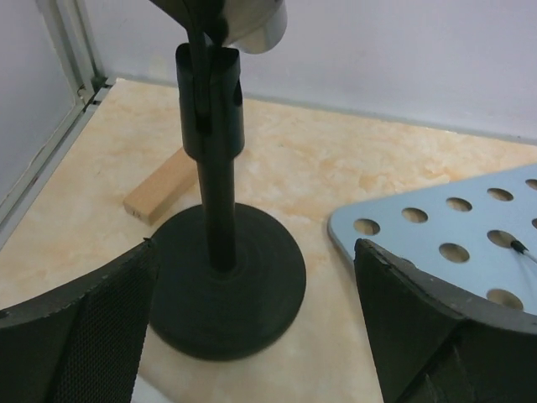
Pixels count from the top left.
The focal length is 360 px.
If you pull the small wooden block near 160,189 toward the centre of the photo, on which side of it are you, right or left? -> right
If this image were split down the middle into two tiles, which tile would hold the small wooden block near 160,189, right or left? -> left
